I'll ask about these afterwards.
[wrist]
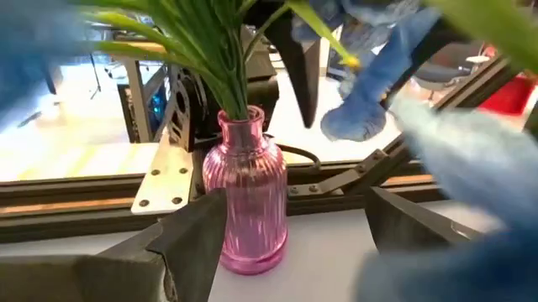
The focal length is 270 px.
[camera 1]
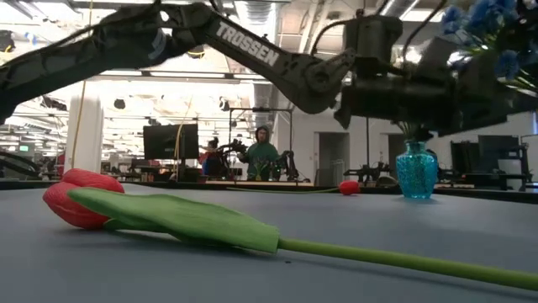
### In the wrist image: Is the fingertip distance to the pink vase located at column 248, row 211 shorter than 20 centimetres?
yes

